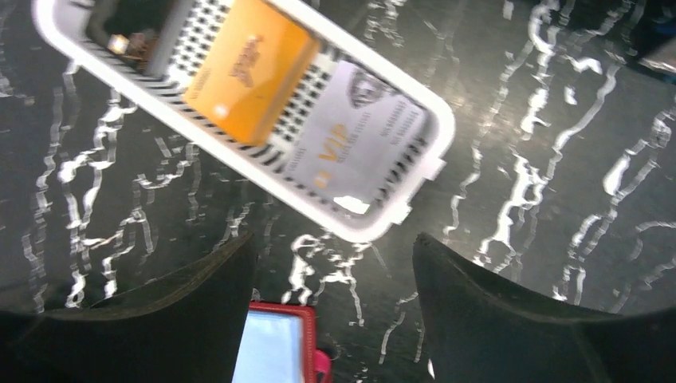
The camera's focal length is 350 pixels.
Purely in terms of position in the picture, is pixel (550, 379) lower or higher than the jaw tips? Lower
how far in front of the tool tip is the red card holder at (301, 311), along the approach Around 1.2 in
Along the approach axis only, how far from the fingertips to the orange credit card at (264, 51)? Around 5.4 in
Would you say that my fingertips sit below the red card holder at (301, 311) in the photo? No
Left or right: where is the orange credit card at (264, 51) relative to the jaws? Left
